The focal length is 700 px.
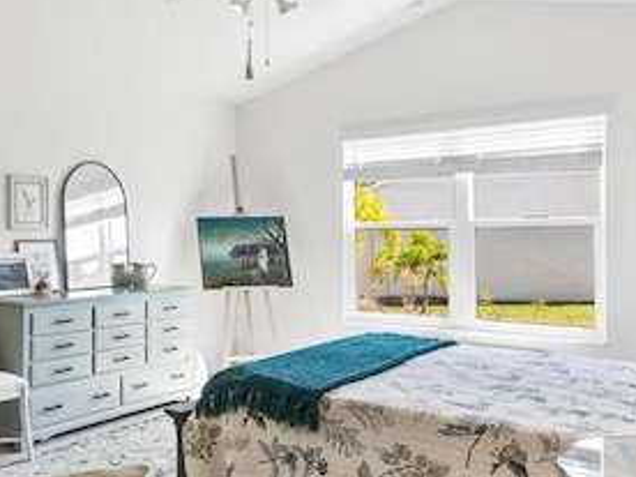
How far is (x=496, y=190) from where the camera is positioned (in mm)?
5120

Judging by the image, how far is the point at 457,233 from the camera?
523 centimetres

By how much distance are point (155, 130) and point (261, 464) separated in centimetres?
320

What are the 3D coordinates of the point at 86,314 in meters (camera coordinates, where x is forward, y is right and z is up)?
(4.10, -1.42, -0.47)

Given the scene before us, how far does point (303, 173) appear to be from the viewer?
5720 mm

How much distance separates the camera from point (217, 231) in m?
5.35

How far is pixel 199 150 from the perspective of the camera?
565cm

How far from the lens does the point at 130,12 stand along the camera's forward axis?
4.10m

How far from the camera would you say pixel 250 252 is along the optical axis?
17.8 feet

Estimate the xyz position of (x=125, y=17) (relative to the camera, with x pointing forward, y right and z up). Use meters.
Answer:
(4.14, -1.18, 1.35)

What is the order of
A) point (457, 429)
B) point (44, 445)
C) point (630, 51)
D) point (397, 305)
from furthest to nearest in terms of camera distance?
point (397, 305), point (630, 51), point (44, 445), point (457, 429)

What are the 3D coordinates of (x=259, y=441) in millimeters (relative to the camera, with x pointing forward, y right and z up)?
(2766, -245, -805)

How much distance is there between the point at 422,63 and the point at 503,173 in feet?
3.14

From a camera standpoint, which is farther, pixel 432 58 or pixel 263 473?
pixel 432 58

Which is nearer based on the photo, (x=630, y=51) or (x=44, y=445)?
(x=44, y=445)

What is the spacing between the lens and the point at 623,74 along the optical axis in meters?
4.59

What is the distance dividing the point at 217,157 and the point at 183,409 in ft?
10.4

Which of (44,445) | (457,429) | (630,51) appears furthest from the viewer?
(630,51)

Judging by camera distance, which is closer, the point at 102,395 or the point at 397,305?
the point at 102,395

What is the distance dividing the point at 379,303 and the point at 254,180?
1457 mm

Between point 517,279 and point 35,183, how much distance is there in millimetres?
3269

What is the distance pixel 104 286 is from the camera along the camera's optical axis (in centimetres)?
480

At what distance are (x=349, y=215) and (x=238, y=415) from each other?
297cm
